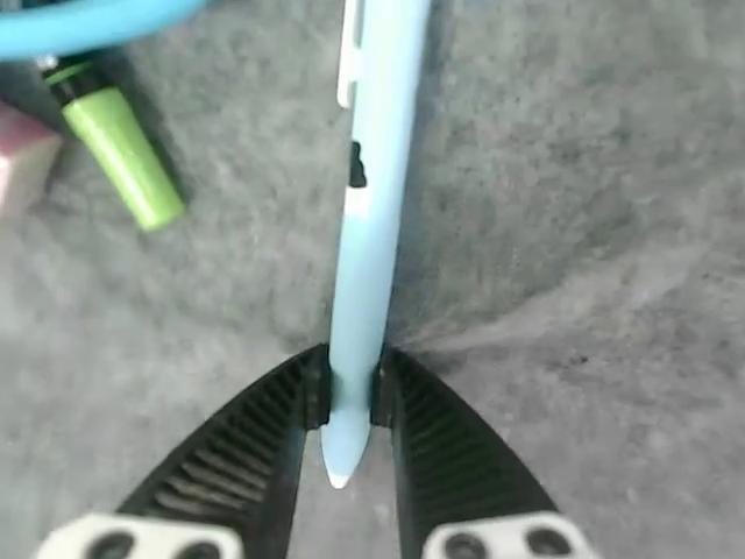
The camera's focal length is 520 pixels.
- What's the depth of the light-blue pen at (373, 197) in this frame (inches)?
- That's 4.0 in.
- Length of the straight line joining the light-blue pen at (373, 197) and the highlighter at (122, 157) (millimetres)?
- Around 49 mm, point to point.
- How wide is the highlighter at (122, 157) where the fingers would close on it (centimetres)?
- Just about 1.1 cm.
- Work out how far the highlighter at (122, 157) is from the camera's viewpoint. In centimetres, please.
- The depth is 10.2 cm.
